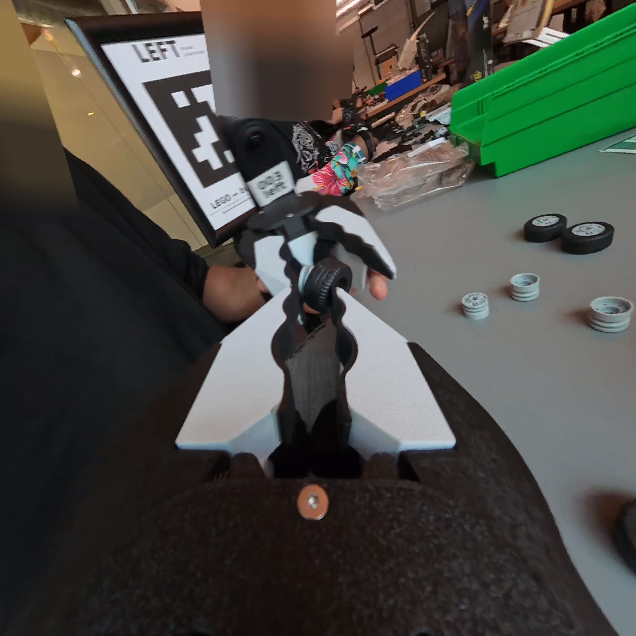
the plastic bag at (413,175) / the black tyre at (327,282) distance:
41 cm
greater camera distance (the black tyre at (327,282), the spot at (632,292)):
the spot at (632,292)
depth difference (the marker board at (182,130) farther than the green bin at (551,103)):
11 cm
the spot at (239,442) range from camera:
6 cm
